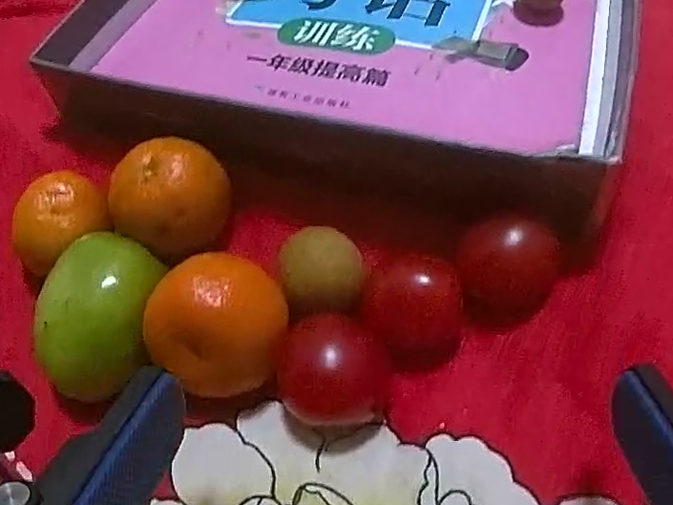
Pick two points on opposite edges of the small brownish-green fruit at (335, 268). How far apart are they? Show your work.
Physical size ≈ 2.6 cm
Endpoints: (277, 272), (367, 266)
Size in the image = √((367 - 277)² + (272 - 266)²) = 90 px
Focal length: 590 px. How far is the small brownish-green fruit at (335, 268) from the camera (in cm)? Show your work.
Distance = focal length × physical size / size in the image = 590 × 2.6 / 90 = 17.0 cm
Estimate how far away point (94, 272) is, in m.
0.158
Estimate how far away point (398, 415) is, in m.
0.154
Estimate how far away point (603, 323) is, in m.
0.160
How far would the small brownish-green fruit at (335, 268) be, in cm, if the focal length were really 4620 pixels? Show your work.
Distance = focal length × physical size / size in the image = 4620 × 2.6 / 90 = 133.5 cm
